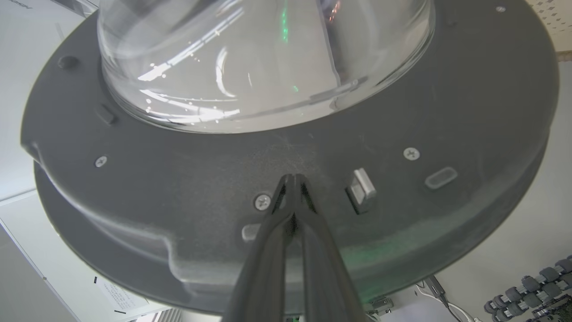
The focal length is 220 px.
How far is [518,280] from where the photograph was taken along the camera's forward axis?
13.22 inches

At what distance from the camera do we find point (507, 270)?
357mm

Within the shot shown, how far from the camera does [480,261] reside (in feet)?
1.362

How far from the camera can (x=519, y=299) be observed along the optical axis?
12.77 inches

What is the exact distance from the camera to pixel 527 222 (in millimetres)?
335

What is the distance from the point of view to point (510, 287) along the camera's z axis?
34.7 cm

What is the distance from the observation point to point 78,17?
0.304 metres
